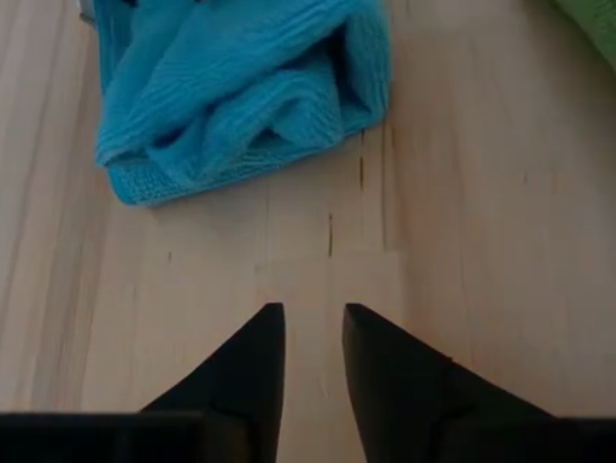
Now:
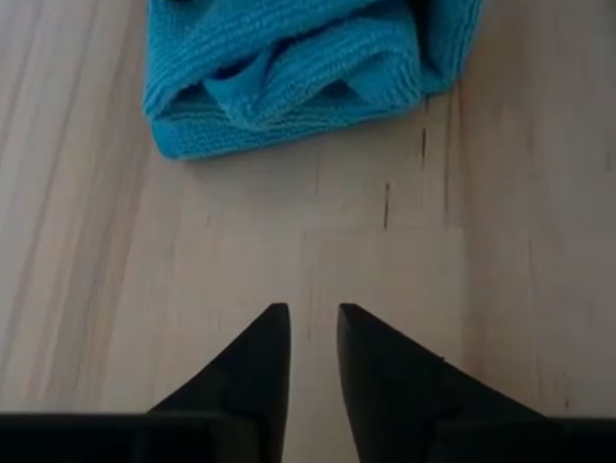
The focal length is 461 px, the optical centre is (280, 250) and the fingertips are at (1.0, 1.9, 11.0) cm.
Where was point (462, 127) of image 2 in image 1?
[395, 154]
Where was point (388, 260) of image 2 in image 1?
[335, 285]
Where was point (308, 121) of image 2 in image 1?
[250, 162]
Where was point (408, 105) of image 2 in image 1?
[333, 141]
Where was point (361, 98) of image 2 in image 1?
[288, 140]
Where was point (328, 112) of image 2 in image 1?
[264, 154]
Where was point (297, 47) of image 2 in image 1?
[220, 109]
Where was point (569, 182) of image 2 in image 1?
[494, 202]
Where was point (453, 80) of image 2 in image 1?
[382, 113]
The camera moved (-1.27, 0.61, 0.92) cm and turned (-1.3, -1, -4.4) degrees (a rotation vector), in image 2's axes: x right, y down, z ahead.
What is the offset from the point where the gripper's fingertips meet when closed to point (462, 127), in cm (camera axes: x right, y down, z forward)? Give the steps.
In image 1: (395, 154)
Lens distortion: small
With the camera's turn undone = (395, 154) rotated by (1.3, 1, 4.4) degrees = (412, 152)
Disparity in x = 412 - 462 = -50 px
Pixels from centre = 412 - 280 = 132 px
Depth = (focal length × move right - pixels from centre × move ahead) / disparity = (461 × (-1.27) - 132 × 0.92) / (-50) = (-585.47 - 121.44) / (-50) = -706.91 / (-50) = 14.1 cm
Right of the camera = (x - centre x) × depth / focal length = (462 - 280) × 14.1 / 461 = 5.6 cm
Down from the camera = (y - centre y) × depth / focal length = (127 - 250) × 14.1 / 461 = -3.8 cm
From the fingertips = (right, down, depth) - fingertips = (5.6, -3.8, 14.1) - (1.0, 1.9, 11.0) = (4.6, -5.7, 3.1) cm
Between the fingers? no
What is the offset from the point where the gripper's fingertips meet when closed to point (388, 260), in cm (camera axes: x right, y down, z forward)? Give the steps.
In image 1: (335, 285)
Lens distortion: small
With the camera's turn undone = (335, 285) rotated by (1.3, 1, 4.4) degrees = (341, 279)
Disparity in x = 341 - 388 = -47 px
Pixels from centre = 341 - 280 = 61 px
Depth = (focal length × move right - pixels from centre × move ahead) / disparity = (461 × (-1.27) - 61 × 0.92) / (-47) = (-585.47 - 56.12) / (-47) = -641.59 / (-47) = 13.7 cm
Right of the camera = (x - centre x) × depth / focal length = (388 - 280) × 13.7 / 461 = 3.2 cm
Down from the camera = (y - centre y) × depth / focal length = (260 - 250) × 13.7 / 461 = 0.3 cm
From the fingertips = (right, down, depth) - fingertips = (3.2, 0.3, 13.7) - (1.0, 1.9, 11.0) = (2.2, -1.6, 2.7) cm
Between the fingers? no
